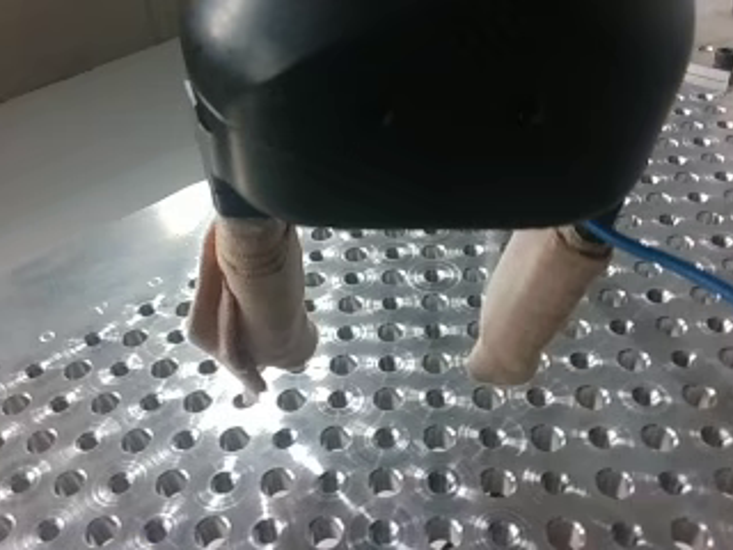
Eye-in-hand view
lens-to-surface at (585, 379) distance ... 0.20 metres
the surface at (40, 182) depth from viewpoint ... 1.83 metres
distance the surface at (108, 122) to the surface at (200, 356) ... 2.05 metres
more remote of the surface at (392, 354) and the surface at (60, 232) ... The surface at (60, 232)
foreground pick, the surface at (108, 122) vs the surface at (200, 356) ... The surface at (200, 356)
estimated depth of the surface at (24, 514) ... 0.18 metres
